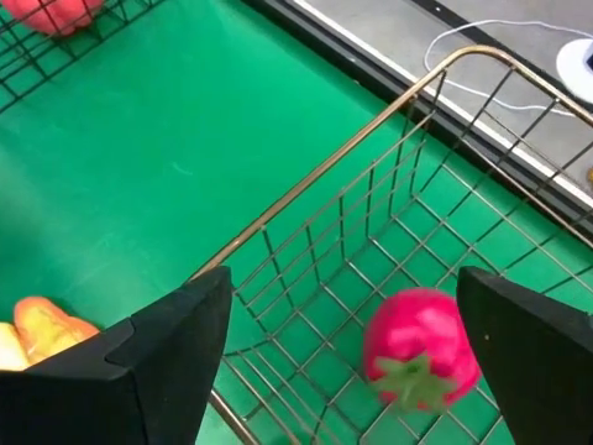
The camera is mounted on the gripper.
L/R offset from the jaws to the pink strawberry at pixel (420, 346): Right 4 cm.
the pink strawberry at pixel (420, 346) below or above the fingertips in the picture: Below.
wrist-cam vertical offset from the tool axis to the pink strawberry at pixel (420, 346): Down 8 cm.
